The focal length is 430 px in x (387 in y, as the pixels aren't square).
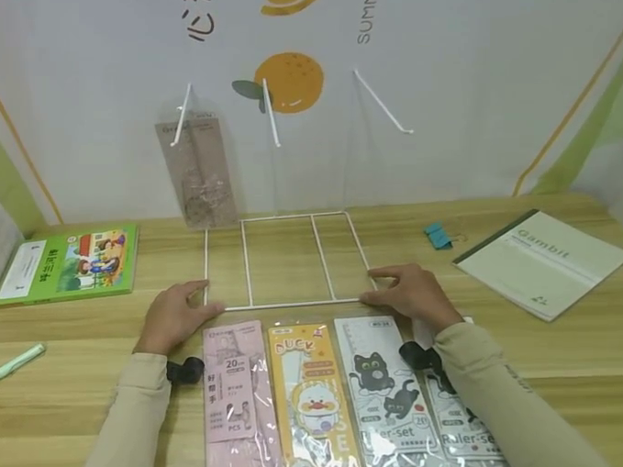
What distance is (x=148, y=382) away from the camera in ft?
1.513

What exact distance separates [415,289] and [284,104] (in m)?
0.333

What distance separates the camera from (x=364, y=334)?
60.5 cm

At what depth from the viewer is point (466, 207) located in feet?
2.622

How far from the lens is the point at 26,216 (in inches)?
26.18

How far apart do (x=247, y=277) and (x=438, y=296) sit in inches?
10.79

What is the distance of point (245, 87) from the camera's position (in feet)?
1.949

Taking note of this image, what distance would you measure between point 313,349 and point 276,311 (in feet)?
0.266

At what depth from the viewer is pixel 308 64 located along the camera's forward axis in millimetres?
580

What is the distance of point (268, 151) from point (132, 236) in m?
0.286

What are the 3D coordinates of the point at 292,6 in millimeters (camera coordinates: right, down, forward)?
(-23, -301, 503)

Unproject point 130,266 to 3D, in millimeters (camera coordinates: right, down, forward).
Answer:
(-293, 60, 660)

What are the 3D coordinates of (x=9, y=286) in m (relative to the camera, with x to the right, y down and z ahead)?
(-0.479, 0.097, 0.613)

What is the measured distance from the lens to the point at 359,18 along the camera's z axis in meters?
0.560

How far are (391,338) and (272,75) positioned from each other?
1.391ft

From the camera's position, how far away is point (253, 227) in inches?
29.57

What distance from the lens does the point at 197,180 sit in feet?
1.945

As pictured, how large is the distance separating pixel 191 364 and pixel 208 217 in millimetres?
243
